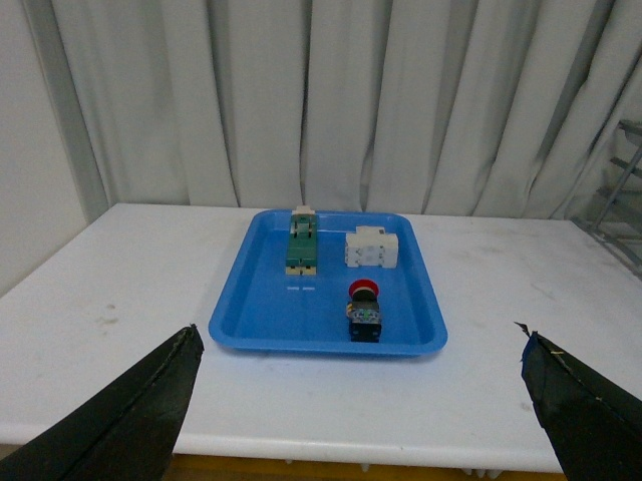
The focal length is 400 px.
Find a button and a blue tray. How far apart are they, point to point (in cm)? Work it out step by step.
Button: at (363, 312), depth ≈ 45.9 cm
Blue tray: at (261, 321), depth ≈ 49.0 cm
Difference in the image plane ≈ 12.3 cm
Depth difference = 49.0 - 45.9 = 3.1 cm
Distance = sqrt(difference in the image plane^2 + depth difference^2) = sqrt(12.3^2 + 3.1^2) = 12.7 cm
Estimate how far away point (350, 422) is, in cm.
37.4
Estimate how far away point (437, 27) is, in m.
0.558
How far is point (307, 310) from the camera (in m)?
0.509
